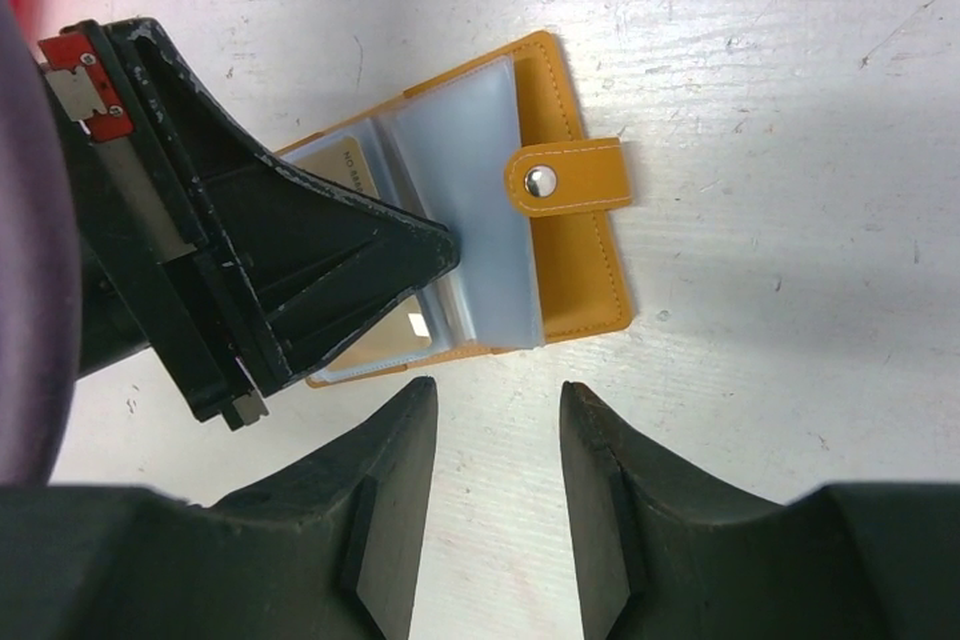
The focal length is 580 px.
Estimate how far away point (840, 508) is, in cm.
3.3
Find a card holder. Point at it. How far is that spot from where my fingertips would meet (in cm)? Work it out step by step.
Where the fingertips would meet: at (495, 390), depth ≈ 14.9 cm
Card holder: at (482, 126), depth ≈ 19.8 cm
Ahead = object depth − fingertip depth = 19.8 − 14.9 = 4.9 cm
Right of the fingertips ≈ -0.6 cm
Down from the fingertips ≈ -8.4 cm
Distance = √(ahead² + right² + down²) = √(4.9² + (-0.6)² + (-8.4)²) = 9.7 cm
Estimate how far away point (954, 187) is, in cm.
16.4
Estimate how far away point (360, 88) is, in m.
0.223
